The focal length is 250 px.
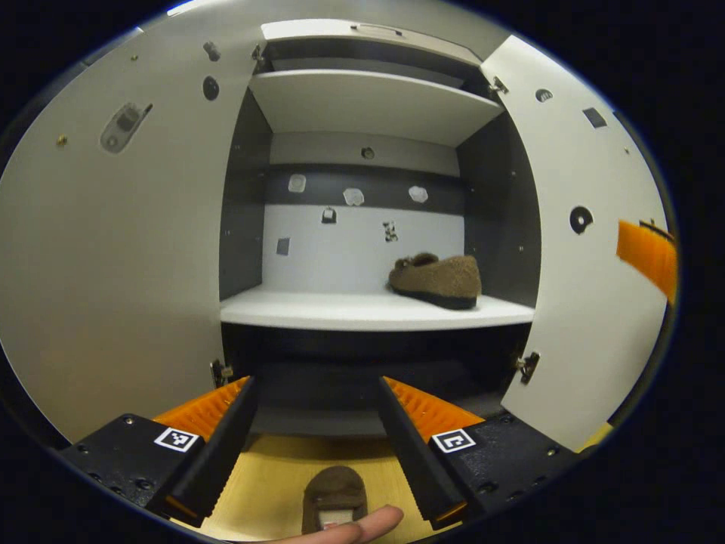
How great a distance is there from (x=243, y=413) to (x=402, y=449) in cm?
8.9

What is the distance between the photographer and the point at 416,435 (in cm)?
8.0

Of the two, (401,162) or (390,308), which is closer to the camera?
(390,308)

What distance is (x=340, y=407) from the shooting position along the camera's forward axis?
1.190 ft

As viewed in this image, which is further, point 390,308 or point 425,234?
point 425,234

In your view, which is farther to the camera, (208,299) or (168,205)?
(208,299)

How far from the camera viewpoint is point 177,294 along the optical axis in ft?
0.536

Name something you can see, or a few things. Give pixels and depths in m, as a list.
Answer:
- brown fuzzy shoe (436,279): 0.352 m
- back panel (356,242): 0.536 m

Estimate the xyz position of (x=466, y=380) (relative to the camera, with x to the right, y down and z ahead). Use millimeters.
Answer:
(236, 257, 440)

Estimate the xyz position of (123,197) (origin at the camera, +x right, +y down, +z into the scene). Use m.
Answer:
(-0.143, -0.056, 0.086)

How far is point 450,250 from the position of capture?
0.566 meters

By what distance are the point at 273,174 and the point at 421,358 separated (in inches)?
23.69

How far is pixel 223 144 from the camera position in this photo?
214 mm

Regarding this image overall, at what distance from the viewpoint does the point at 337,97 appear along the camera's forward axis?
1.156 feet

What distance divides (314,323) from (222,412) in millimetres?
185

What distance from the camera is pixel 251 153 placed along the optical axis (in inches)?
13.99

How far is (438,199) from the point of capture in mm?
548

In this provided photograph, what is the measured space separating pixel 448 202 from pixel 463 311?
0.348 m
